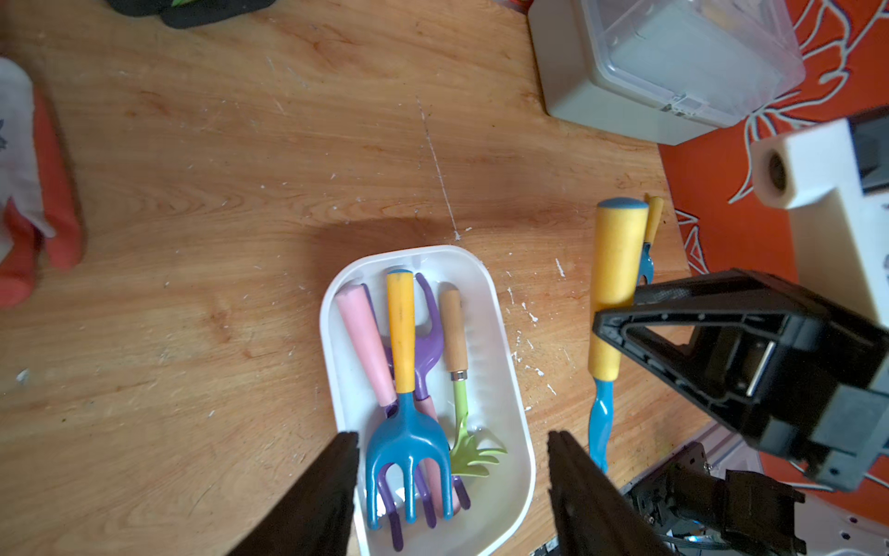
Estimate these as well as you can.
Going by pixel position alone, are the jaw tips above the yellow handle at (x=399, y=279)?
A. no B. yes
A.
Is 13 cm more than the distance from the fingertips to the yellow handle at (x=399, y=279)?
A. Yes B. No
B.
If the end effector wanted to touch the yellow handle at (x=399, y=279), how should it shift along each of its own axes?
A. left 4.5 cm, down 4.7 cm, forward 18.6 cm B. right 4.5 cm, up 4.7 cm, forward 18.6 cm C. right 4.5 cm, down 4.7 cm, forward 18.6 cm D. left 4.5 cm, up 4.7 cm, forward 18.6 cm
A.
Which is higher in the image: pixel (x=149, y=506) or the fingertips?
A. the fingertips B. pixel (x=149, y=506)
A.
